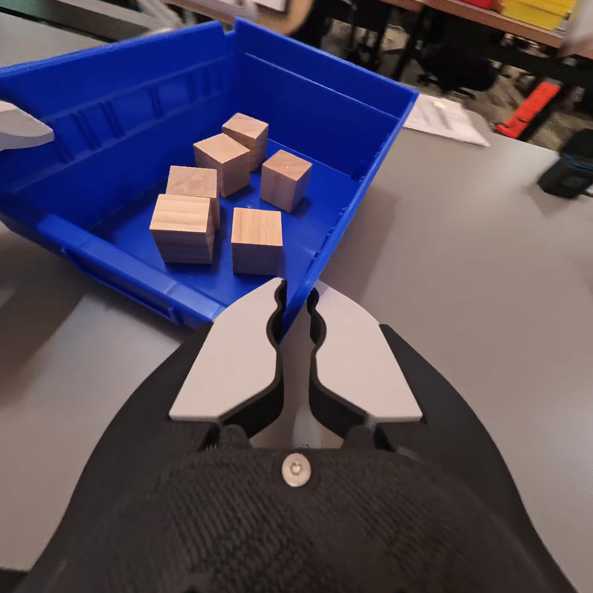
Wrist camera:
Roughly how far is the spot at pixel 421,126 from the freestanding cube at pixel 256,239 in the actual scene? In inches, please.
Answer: 18.1 inches
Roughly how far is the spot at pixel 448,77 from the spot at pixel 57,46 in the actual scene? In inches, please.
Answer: 86.8 inches
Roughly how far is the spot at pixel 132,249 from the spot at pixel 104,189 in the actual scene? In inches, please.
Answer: 2.2 inches
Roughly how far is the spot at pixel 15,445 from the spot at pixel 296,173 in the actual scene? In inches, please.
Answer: 10.7 inches
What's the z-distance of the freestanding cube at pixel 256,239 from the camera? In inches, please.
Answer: 7.4 inches
